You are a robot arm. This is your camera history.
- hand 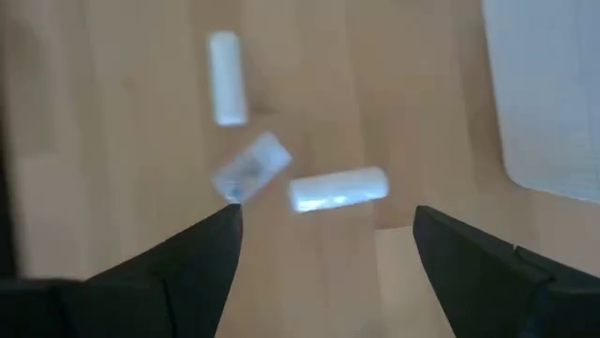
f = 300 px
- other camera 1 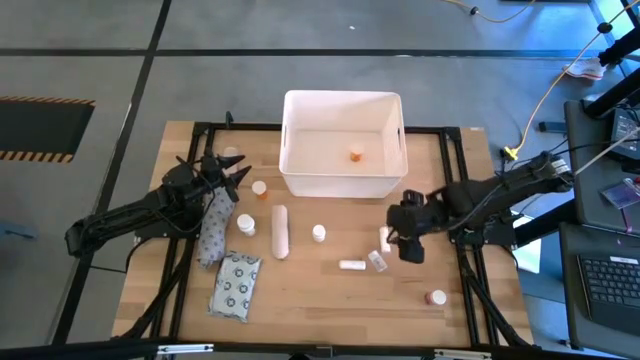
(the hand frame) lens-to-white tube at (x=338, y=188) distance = 25 cm
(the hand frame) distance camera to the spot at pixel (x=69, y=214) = 28 cm
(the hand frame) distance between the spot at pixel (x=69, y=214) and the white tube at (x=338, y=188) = 24 cm
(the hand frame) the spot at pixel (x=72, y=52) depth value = 28 cm
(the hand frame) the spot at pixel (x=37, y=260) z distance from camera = 28 cm
